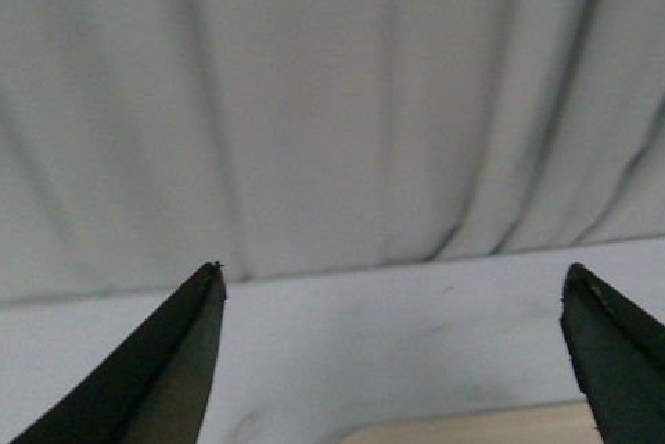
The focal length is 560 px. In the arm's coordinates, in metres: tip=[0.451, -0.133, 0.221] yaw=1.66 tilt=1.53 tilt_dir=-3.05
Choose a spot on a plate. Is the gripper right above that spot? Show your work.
Plate: pixel (470, 441)
Where the gripper would land: below the image
Gap right in the image ≈ 0.086 m
Gap up in the image ≈ 0.130 m
Image right, in the arm's axes = (cos(yaw), sin(yaw)) = (cos(1.66), sin(1.66)) = (-0.089, 0.996)
Image up, in the arm's axes = (-sin(yaw), cos(yaw)) = (-0.996, -0.089)
Move = gap right × image right + gap up × image up = 0.086 × (-0.089, 0.996) + 0.130 × (-0.996, -0.089) = (-0.137, 0.074) m
New position = tip + move = (0.451, -0.133) + (-0.137, 0.074) = (0.314, -0.059) m
Length of the move = √((-0.137)² + 0.074²) = 0.156 m
Lined up (within 0.02 m)? 0.156 ≥ 0.02, so no
